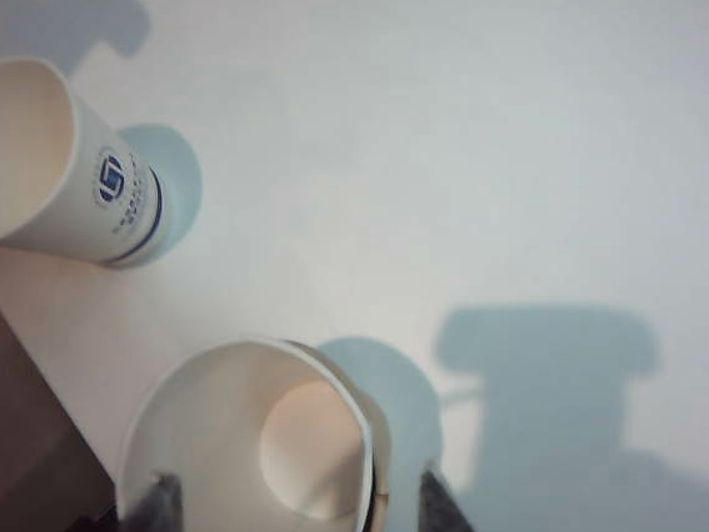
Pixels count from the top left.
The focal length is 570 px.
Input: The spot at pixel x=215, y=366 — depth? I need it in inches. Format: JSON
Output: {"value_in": 7.1}
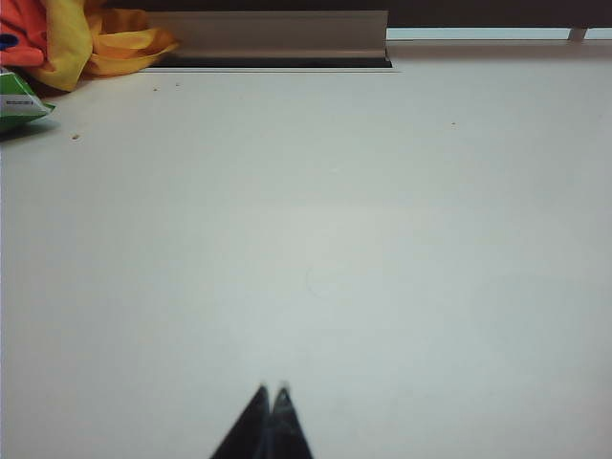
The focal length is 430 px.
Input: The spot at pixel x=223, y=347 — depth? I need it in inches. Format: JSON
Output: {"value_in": 9.7}
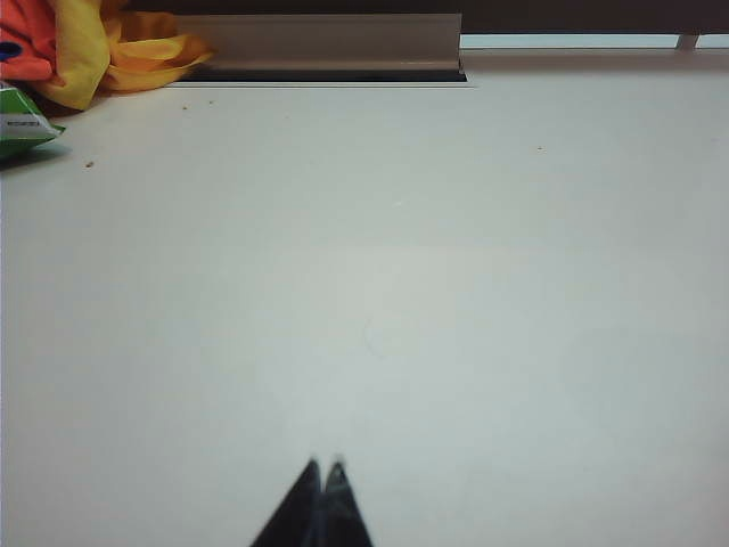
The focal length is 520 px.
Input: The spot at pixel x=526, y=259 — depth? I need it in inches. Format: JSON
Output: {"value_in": 13.4}
